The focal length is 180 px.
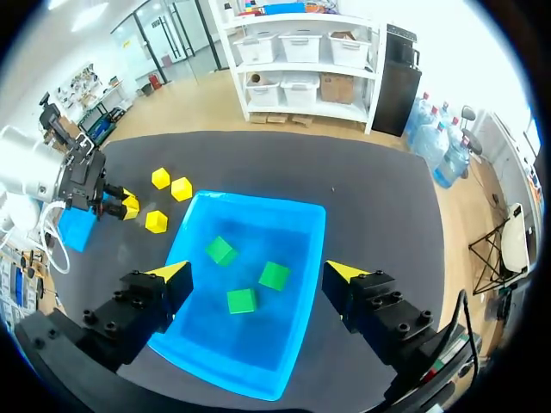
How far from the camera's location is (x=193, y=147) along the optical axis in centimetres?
41.1

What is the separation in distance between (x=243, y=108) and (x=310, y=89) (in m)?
0.63

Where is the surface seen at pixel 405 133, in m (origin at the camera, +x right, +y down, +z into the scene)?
(1.240, -0.596, 1.176)

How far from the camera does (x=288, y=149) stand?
13.70 inches

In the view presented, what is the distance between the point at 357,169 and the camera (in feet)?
0.98

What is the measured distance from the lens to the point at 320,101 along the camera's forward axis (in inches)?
52.59

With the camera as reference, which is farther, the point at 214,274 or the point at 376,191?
the point at 376,191

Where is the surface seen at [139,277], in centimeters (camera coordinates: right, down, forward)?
(-6.1, 3.7, 6.7)

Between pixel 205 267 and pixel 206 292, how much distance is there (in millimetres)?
39

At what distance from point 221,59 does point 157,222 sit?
3438mm

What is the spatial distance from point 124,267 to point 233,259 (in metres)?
0.25

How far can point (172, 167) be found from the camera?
38.8 centimetres

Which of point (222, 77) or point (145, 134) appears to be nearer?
point (145, 134)

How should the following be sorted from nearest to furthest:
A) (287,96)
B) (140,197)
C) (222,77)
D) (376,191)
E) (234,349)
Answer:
(234,349) < (376,191) < (140,197) < (287,96) < (222,77)

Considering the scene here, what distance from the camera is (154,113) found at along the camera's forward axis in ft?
7.41

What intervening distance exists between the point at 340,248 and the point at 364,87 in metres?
1.70

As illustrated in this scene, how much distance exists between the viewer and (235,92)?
201.4 centimetres

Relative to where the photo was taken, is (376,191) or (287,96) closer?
(376,191)

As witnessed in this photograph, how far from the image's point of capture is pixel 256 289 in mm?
230

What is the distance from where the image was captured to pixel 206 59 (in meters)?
2.50

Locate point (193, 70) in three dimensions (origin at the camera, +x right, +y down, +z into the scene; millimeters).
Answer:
(-1408, -2577, 2690)

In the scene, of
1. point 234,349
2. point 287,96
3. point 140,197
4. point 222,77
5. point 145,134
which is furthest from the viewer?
point 222,77

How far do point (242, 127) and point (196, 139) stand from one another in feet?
4.16
